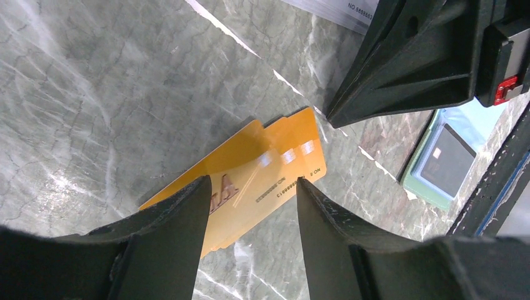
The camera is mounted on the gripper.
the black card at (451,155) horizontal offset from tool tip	right 7.5 in
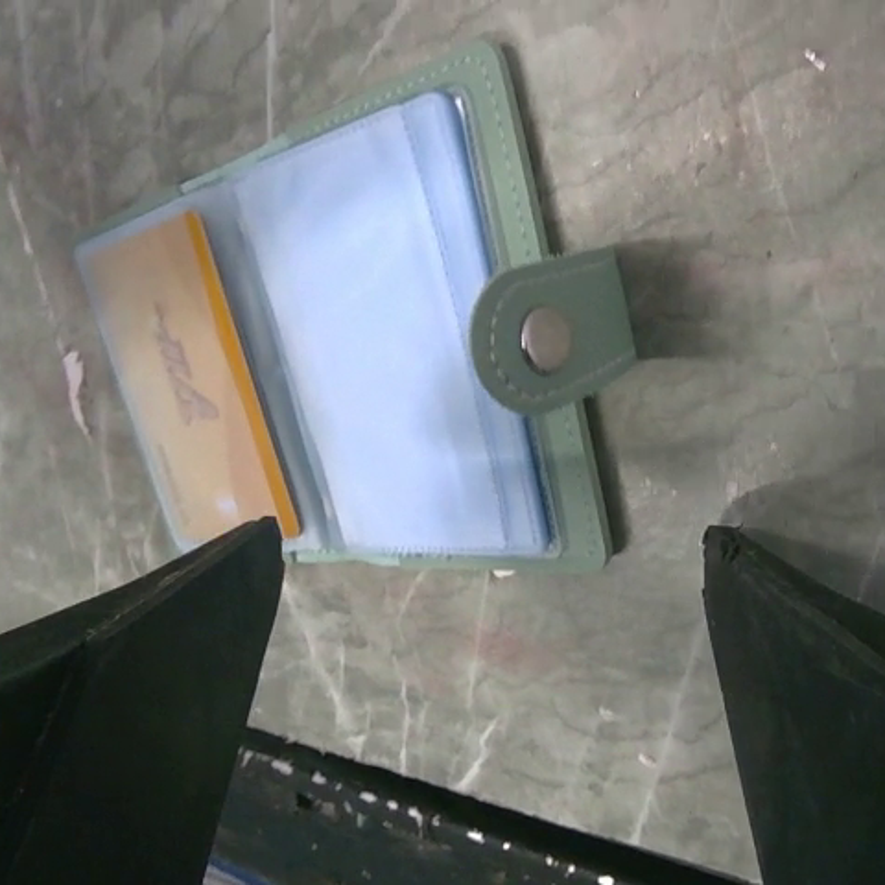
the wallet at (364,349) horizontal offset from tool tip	left 1.1 in
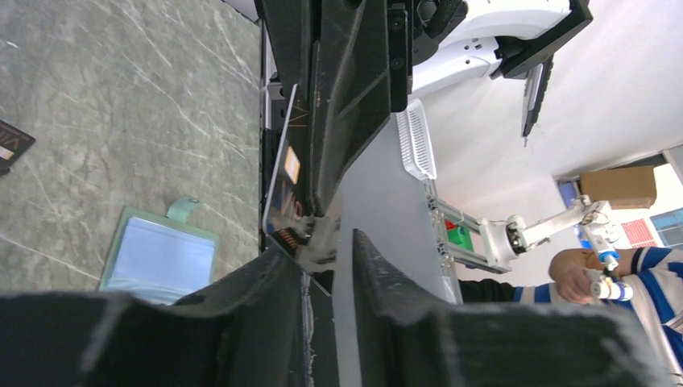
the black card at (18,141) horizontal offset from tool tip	left 11.0 in
